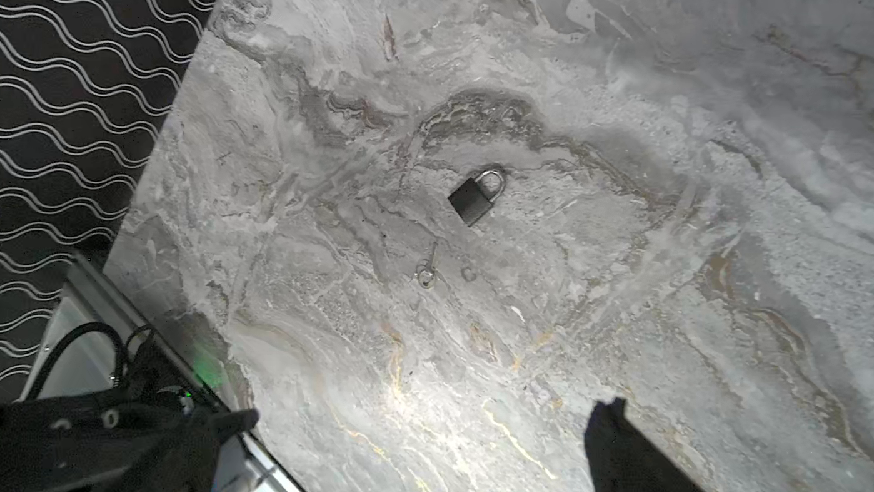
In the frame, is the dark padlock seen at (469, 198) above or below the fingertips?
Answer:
above
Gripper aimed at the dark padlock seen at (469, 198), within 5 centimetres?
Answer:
nope
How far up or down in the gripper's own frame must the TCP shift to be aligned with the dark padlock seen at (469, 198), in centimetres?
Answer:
down: 8.2 centimetres
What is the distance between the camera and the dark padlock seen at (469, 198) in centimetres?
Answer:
36.7 centimetres
